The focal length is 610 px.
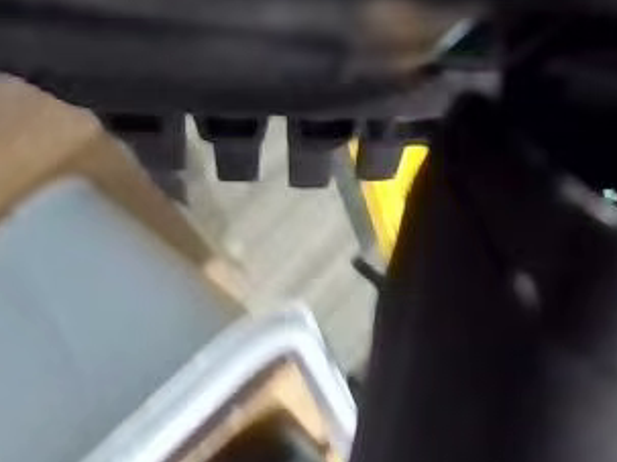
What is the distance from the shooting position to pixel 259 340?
0.408m

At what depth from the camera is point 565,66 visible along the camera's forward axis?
53mm

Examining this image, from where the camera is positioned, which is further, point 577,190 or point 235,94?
point 235,94

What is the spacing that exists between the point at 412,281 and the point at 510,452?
18mm

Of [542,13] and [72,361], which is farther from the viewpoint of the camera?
[72,361]

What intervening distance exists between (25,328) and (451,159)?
1.581 ft

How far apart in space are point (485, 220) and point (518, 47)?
0.016m

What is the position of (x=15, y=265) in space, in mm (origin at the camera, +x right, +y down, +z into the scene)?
(-253, 31, 513)

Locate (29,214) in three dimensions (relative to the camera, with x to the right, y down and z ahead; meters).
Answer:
(-0.255, -0.014, 0.543)

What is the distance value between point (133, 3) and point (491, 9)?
3.0cm

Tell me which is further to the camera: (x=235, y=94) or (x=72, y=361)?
(x=72, y=361)

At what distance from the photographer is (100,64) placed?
0.194ft

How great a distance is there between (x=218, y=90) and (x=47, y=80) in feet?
0.066

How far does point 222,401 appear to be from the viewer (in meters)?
0.410

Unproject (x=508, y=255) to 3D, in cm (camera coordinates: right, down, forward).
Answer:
(1.7, 0.2, 5.3)

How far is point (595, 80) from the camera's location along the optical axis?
52mm

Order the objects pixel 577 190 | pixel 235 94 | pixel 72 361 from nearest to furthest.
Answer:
pixel 577 190 → pixel 235 94 → pixel 72 361

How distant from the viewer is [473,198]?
0.056 metres

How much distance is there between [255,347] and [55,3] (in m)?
0.370

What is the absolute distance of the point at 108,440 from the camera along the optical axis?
395 mm

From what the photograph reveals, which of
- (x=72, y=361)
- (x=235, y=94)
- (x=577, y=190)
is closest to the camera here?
(x=577, y=190)

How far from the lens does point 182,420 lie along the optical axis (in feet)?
1.290

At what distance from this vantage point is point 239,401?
0.424 metres
